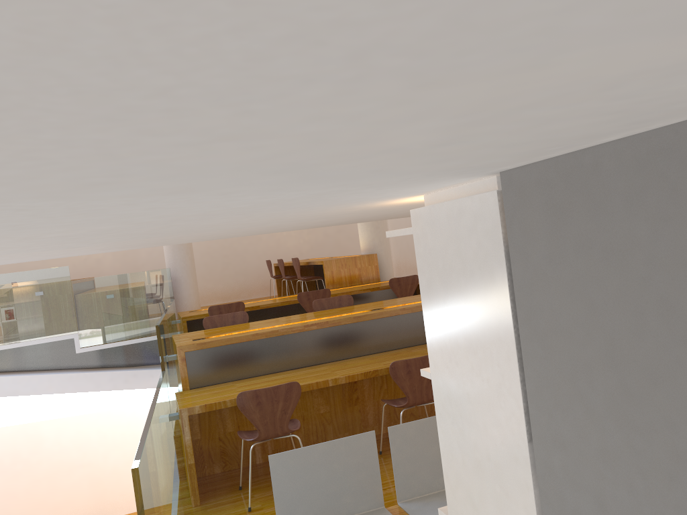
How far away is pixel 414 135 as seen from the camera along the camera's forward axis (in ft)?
1.70

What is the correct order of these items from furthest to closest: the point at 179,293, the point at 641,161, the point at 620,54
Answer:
the point at 179,293, the point at 641,161, the point at 620,54

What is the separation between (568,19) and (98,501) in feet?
38.2

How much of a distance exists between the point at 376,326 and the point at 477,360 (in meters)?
3.48

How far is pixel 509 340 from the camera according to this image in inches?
40.1

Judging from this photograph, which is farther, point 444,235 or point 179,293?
point 179,293

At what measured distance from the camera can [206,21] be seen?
22 cm

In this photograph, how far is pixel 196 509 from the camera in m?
3.58

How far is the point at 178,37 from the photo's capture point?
0.23 m

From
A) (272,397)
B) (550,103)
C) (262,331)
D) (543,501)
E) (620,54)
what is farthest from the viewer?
(262,331)

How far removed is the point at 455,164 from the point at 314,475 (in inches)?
76.4

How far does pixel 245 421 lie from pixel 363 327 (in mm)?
1104

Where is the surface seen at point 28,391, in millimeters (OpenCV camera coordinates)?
(-3431, 1465, 6480)

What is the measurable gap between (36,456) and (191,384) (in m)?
7.46

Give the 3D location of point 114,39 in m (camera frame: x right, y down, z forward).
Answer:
(-0.09, -0.08, 0.22)

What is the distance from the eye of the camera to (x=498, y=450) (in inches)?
43.2

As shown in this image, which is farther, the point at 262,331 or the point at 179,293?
the point at 179,293

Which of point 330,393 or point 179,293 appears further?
point 179,293

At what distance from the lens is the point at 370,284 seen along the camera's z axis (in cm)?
764

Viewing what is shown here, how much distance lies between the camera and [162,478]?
9.65ft

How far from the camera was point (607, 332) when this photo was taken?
2.60 feet

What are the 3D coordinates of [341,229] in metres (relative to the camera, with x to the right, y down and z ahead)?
(-0.05, -0.56, 11.69)

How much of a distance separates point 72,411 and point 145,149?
11112 mm
